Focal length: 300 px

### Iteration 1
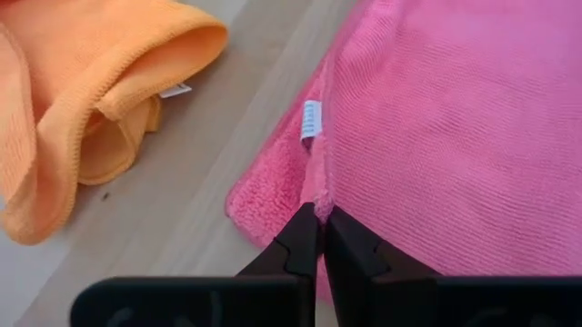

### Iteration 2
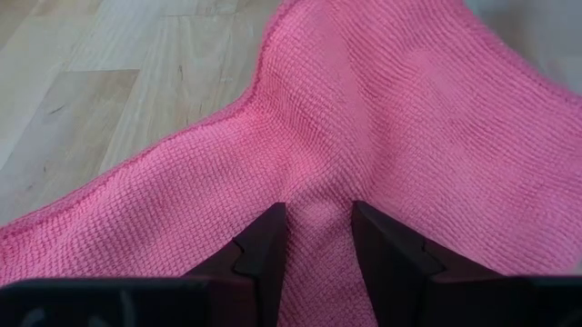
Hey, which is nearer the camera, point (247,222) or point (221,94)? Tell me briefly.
Point (247,222), it seems.
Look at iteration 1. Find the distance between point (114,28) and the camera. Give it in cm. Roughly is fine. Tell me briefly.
Looks like 18 centimeters.
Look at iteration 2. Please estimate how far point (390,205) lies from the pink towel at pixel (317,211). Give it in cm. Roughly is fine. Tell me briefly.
Straight line: 3 centimeters.
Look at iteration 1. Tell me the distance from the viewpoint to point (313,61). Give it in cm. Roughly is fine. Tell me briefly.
18 centimeters.
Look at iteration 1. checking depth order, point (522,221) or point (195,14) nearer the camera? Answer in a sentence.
Point (522,221) is the nearer one.
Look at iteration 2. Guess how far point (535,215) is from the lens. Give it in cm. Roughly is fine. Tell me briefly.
About 10 centimeters from the camera.
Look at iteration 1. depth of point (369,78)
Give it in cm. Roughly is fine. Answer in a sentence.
That's 17 centimeters.
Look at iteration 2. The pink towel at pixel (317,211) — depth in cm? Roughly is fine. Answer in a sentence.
The camera is 10 centimeters from the pink towel at pixel (317,211).
